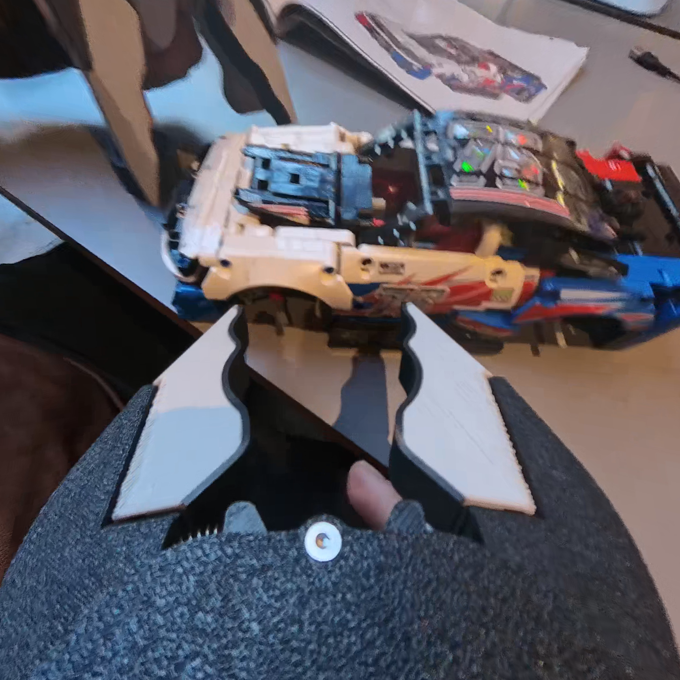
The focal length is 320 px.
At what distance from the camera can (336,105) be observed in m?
0.280

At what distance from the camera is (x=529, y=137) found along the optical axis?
0.168 m

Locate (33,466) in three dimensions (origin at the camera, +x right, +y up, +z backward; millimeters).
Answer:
(-152, -63, -150)

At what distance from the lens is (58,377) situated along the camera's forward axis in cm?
20.5

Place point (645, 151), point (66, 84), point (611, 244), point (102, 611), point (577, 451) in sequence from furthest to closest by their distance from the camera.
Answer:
point (645, 151), point (66, 84), point (577, 451), point (611, 244), point (102, 611)

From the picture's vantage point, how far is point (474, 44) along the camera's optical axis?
0.336 meters

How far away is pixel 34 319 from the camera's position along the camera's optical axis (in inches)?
10.83

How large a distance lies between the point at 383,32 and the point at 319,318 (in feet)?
1.028

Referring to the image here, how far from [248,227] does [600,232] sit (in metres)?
0.165

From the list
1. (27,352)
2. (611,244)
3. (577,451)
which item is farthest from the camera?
(27,352)

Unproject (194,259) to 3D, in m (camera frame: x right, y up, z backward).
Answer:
(-0.070, 0.038, -0.147)

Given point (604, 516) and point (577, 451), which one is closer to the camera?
point (604, 516)

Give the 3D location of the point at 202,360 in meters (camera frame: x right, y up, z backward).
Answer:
(-0.043, -0.006, -0.096)

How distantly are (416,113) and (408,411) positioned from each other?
0.161 metres

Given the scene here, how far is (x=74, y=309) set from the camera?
0.947 feet

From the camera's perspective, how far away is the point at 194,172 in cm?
18.2

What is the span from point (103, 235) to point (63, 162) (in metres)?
0.084

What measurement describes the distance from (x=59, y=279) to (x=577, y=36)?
1.993ft

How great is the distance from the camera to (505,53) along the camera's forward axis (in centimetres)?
33.3

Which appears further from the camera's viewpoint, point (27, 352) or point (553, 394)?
point (27, 352)

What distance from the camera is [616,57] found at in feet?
1.149

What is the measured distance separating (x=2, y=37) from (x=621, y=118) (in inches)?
19.33

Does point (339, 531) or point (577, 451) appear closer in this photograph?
point (339, 531)
